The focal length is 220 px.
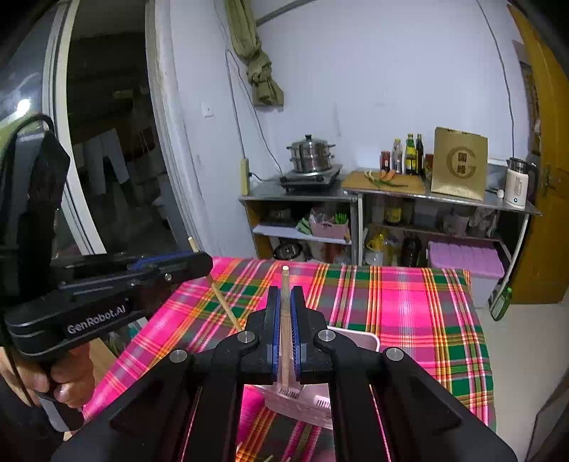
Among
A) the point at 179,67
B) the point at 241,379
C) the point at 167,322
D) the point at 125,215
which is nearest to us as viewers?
the point at 241,379

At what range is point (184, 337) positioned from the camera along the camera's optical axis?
427 millimetres

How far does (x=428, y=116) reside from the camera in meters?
0.98

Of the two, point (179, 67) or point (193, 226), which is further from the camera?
point (193, 226)

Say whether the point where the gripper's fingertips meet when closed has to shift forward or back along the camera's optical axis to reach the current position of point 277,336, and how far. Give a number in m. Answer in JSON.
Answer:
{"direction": "back", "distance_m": 0.049}

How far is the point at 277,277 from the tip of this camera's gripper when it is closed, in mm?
454

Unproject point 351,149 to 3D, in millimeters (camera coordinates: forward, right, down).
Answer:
(1353, 463, -606)

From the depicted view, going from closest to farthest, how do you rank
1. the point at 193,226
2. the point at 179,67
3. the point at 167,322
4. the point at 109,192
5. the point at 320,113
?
the point at 167,322, the point at 179,67, the point at 193,226, the point at 320,113, the point at 109,192

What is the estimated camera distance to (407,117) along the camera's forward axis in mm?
1058

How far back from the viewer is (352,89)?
3.707 ft

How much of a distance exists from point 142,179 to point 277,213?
221.1 cm

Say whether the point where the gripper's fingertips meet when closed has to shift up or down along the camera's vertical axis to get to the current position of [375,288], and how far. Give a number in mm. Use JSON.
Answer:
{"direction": "down", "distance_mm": 81}

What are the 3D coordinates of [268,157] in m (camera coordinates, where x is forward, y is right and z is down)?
(1.559, -0.111, -0.608)

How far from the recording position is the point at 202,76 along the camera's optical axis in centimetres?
93.1

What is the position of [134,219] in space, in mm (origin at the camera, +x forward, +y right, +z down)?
(2487, -2030, -255)

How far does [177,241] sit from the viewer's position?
80.05 inches

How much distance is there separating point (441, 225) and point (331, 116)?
1.03 metres

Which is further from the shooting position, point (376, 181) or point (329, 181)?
point (329, 181)

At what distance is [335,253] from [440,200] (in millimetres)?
817

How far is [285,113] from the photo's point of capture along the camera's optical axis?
56.30 inches

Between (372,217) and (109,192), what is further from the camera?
(109,192)

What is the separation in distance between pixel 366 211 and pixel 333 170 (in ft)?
1.02

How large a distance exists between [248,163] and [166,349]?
4.063 feet

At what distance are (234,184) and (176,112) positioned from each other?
22.95 inches

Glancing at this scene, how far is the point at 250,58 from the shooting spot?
115.9 cm

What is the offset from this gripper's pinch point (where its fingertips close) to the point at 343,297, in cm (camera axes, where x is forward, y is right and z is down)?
(34.4, 13.5, 9.7)

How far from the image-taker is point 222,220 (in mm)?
1294
